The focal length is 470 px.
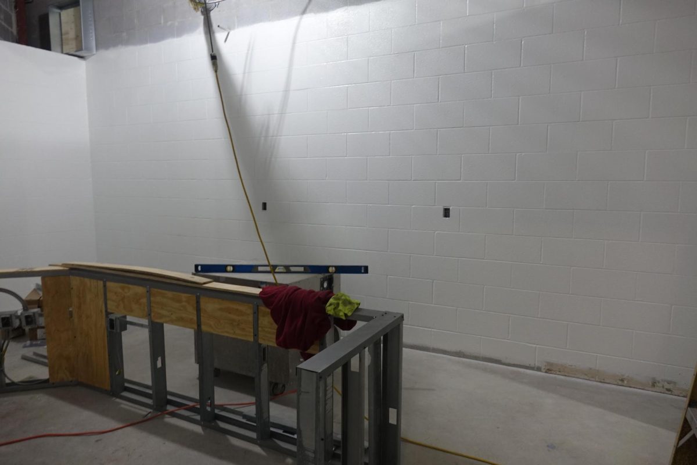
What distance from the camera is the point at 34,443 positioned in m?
2.53

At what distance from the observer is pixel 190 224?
485 centimetres

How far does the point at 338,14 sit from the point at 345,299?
108 inches

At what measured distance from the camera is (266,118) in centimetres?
431

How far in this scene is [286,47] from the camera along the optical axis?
415 centimetres

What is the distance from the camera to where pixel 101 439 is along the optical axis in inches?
101

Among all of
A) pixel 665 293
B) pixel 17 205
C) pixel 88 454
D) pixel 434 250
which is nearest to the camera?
pixel 88 454

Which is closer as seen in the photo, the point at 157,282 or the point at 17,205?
the point at 157,282

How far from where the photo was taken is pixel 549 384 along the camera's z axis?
10.6 ft

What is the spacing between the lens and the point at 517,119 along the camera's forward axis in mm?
3363

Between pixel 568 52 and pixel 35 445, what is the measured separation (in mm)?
3980

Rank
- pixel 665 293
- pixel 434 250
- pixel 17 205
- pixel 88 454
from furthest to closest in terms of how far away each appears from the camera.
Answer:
pixel 17 205
pixel 434 250
pixel 665 293
pixel 88 454

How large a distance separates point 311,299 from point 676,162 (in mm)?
2493

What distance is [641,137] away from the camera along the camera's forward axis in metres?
3.05

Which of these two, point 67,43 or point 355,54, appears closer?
point 355,54

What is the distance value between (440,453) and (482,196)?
73.1 inches

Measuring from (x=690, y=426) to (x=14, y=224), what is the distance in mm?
5673

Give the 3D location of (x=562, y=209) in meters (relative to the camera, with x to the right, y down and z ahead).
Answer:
(1.49, -0.16, 3.29)

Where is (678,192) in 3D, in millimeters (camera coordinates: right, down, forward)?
(2086, -255, 2990)

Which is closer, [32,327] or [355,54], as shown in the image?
[32,327]

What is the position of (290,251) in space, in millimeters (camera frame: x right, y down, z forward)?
(-526, 177, 4305)

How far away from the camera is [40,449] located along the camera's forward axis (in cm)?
247

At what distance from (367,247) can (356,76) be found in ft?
4.64
